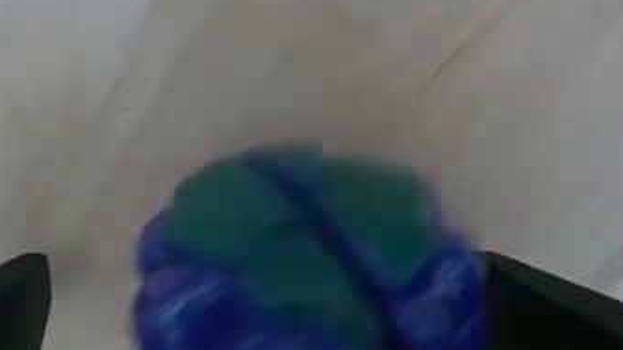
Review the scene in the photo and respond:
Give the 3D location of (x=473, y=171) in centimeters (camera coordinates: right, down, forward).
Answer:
(2.8, -0.1, 11.5)

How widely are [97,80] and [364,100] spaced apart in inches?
1.84

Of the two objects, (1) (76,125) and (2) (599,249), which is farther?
(2) (599,249)

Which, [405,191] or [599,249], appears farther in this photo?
[599,249]

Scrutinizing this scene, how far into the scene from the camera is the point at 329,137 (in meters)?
0.109

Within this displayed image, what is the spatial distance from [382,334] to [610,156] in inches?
2.46

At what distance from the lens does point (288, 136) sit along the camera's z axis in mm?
108

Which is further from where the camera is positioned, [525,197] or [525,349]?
[525,197]

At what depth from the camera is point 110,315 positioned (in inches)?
4.46

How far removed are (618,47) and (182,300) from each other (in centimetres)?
8.5

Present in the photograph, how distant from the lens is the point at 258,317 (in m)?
0.077

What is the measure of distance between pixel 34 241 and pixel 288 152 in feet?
0.166

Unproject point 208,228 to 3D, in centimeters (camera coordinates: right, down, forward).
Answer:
(-1.5, 0.8, 8.4)

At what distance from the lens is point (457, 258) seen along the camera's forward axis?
9.0cm

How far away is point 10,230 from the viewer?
0.105 meters

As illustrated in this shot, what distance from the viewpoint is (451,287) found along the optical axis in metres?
0.087

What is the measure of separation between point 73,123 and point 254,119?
0.106 ft

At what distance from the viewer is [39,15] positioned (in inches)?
3.74

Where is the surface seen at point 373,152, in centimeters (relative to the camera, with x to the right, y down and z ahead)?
(1.1, -0.4, 11.1)

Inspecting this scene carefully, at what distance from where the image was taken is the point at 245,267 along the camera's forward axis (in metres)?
0.080

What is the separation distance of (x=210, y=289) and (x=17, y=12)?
5.8cm
